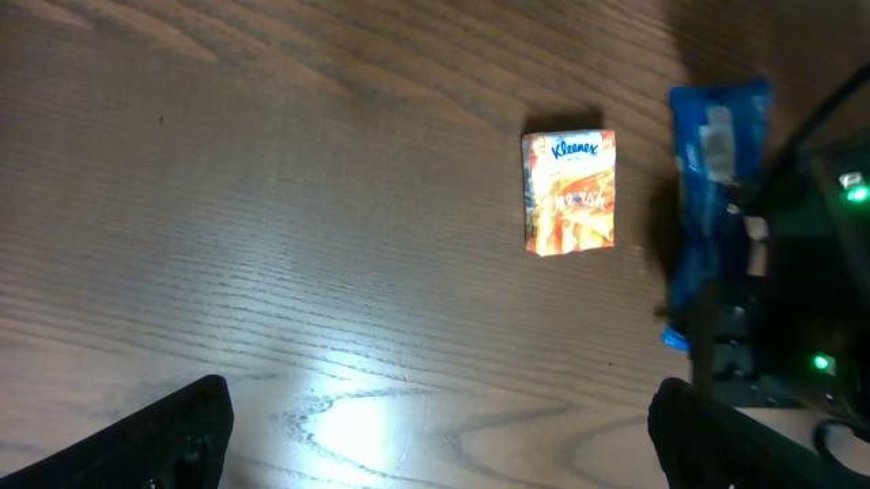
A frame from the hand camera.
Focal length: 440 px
Operator: Measure the width of the orange packet from the image.
Robot: Close to 5.5 cm.
